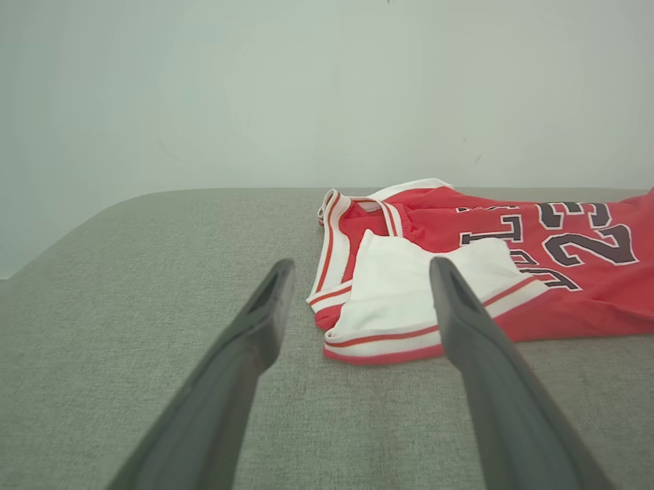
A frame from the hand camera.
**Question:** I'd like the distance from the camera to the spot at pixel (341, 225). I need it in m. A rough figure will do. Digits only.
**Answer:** 0.31

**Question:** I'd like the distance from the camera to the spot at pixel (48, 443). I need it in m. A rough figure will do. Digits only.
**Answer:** 0.19

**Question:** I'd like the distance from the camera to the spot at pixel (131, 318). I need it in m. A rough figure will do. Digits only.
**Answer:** 0.26

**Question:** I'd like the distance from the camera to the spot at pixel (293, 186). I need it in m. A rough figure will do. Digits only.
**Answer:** 0.66

